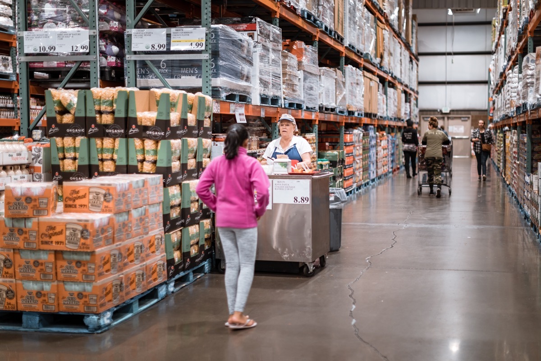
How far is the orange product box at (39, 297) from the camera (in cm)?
468.0
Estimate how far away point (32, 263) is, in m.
4.672
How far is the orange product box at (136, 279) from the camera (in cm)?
505.1
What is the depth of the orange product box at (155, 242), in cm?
540.6
